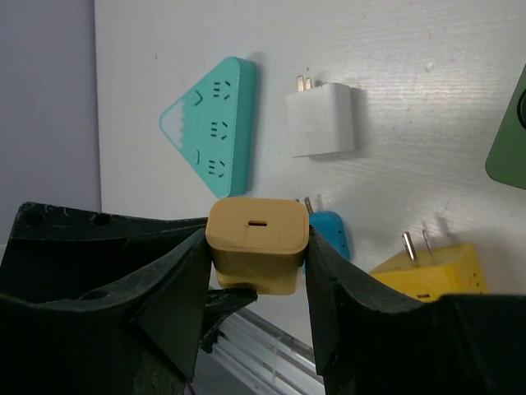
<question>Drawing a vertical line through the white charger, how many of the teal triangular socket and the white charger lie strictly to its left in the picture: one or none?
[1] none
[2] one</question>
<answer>2</answer>
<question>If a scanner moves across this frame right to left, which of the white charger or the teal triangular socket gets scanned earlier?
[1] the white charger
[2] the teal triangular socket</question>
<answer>1</answer>
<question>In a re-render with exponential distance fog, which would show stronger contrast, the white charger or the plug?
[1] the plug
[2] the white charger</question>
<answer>1</answer>
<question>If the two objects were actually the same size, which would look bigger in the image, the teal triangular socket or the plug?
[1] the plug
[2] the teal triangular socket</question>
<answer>1</answer>
